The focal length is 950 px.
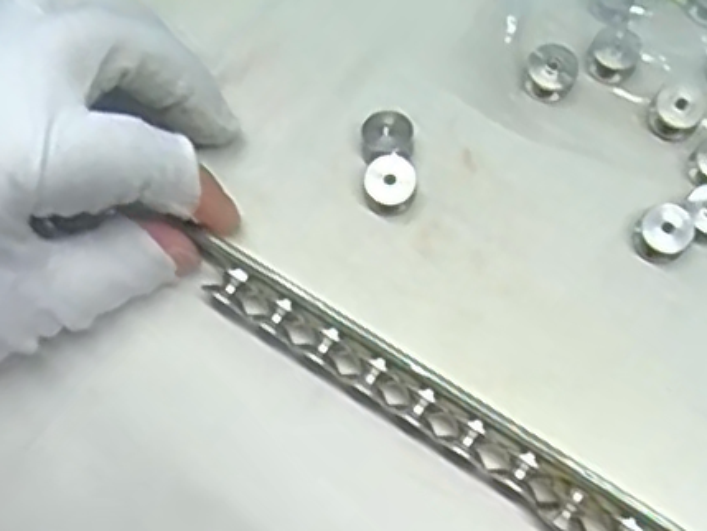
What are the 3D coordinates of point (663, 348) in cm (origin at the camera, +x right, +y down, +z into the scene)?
(8.5, 2.3, 25.7)

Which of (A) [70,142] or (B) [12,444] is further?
(B) [12,444]

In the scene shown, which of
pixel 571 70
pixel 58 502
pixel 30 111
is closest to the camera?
pixel 30 111

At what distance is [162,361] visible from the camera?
0.256m

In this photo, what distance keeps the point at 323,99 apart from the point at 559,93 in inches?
2.78

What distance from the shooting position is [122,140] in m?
0.229

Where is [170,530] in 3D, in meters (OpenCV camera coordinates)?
(-0.047, 0.067, 0.242)

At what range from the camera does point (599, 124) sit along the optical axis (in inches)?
11.04

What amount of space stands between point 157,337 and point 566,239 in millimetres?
117

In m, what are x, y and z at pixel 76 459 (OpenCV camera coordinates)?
(-0.072, 0.051, 0.250)

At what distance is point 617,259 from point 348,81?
0.308 feet

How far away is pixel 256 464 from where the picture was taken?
0.247m

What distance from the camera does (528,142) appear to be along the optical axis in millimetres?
279

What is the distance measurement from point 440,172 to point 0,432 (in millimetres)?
140

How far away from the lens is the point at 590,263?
26.6cm

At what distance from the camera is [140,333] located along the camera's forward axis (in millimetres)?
258

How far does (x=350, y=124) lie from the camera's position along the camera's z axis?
0.278 meters

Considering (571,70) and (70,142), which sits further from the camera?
(571,70)

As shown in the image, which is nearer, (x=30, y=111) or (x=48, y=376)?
(x=30, y=111)

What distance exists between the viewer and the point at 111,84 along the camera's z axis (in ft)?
0.788

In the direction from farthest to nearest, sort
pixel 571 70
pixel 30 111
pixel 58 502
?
pixel 571 70 > pixel 58 502 > pixel 30 111

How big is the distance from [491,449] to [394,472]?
0.026m

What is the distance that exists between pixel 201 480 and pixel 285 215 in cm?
7.7
